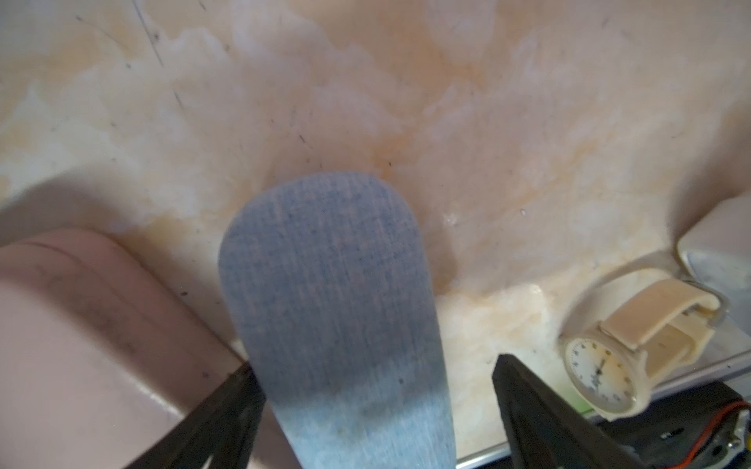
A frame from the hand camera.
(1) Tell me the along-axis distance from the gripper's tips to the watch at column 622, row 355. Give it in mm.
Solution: Something like 14 mm.
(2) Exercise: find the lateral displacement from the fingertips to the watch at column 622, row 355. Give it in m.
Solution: 0.101 m right or so.
